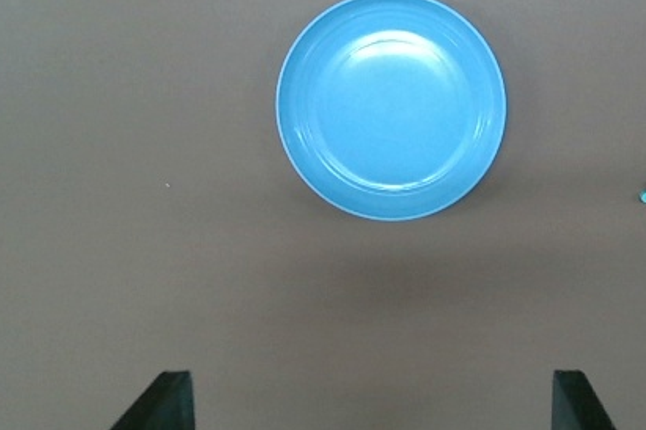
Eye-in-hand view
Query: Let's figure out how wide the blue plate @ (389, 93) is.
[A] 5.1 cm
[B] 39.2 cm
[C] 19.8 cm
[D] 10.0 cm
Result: [C] 19.8 cm
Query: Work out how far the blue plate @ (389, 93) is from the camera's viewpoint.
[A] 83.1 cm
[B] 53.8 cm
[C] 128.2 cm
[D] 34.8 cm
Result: [B] 53.8 cm
